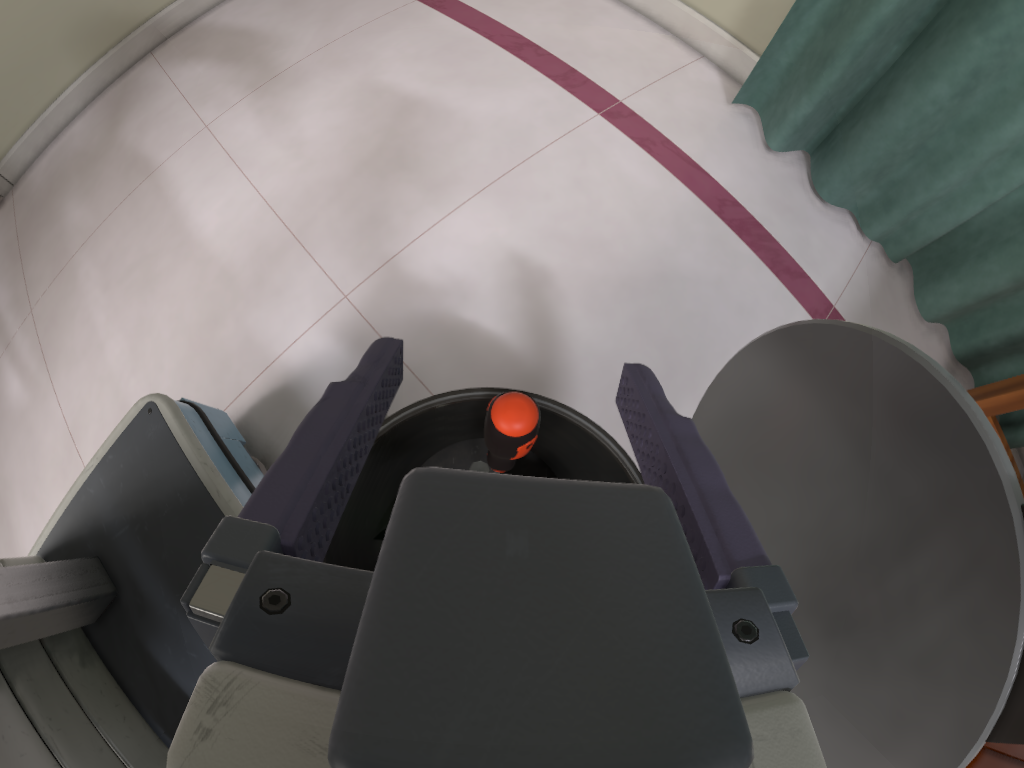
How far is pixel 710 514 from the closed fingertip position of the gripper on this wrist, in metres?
0.09

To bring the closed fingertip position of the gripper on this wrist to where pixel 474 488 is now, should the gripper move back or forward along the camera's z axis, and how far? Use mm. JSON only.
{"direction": "back", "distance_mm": 121}

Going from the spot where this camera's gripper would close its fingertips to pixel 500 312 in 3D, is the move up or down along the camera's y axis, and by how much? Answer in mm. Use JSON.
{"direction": "up", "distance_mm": 104}

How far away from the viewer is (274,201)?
2.338ft

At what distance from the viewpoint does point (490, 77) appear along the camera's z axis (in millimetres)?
801

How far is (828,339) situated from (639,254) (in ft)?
2.02

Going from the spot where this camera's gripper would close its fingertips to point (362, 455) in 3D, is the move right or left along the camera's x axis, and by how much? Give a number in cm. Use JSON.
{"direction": "left", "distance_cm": 4.0}

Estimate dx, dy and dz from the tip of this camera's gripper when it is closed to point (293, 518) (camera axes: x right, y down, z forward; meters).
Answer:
(-0.043, 0.031, -0.089)

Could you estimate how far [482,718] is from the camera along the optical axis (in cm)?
2.5

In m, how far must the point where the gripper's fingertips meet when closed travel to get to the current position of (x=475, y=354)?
0.51

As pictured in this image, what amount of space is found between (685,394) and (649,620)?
70.3 cm

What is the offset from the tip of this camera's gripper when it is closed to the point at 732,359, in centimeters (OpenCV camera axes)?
(11.8, -0.8, 6.0)

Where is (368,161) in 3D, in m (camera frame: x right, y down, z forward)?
(-0.260, -0.403, 0.739)

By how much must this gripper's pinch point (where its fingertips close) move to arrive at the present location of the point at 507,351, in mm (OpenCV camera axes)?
(-7, -43, 513)

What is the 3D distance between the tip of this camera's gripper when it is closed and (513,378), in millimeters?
505

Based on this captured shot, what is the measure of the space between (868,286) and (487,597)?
1086 mm

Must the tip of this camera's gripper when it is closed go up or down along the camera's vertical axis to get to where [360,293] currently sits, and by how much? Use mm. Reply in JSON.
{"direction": "up", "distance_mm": 137}

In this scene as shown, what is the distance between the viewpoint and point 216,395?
25.05 inches

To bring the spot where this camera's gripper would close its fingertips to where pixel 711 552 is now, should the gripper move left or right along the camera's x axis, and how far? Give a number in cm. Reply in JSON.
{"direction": "right", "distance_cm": 4.1}

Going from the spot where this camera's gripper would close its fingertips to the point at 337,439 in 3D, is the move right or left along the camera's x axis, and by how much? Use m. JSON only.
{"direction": "left", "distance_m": 0.042}
